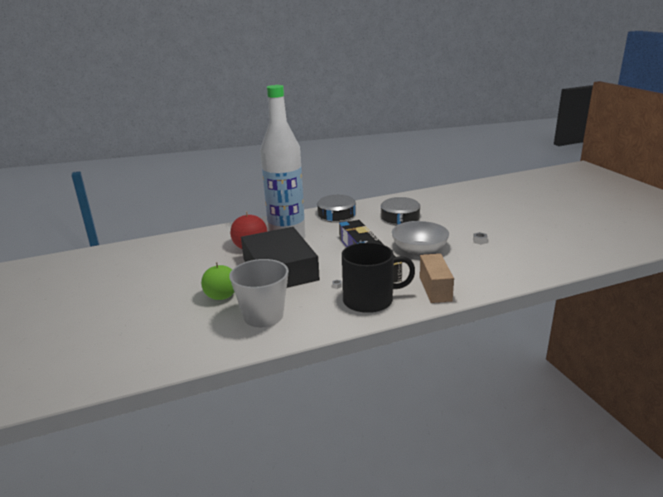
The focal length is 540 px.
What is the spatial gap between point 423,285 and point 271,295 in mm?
270

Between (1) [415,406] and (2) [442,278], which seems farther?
(1) [415,406]

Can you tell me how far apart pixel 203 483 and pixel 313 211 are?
2.528 ft

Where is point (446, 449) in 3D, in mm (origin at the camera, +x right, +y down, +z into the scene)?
(312, 546, 1479)

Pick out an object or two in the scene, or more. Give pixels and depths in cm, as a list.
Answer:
- bottle (282, 169): 101.8 cm
- box (436, 278): 85.6 cm
- can (399, 210): 113.2 cm

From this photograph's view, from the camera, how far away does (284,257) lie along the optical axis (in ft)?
3.058

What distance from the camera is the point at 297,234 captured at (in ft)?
3.327

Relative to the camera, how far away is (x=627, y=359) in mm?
1470

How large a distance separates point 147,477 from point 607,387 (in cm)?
129.6

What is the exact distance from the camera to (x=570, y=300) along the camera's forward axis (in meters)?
1.636

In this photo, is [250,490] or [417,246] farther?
[250,490]

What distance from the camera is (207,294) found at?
2.918 ft

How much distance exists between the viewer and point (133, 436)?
156.2cm

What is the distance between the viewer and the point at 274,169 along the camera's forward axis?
101.9cm

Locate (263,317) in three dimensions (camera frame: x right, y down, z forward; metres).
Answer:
(-0.103, 0.104, 0.822)

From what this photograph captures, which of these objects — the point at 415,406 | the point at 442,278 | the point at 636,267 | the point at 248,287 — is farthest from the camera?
the point at 415,406

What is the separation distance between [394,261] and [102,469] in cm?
109.5

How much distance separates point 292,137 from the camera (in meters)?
1.019
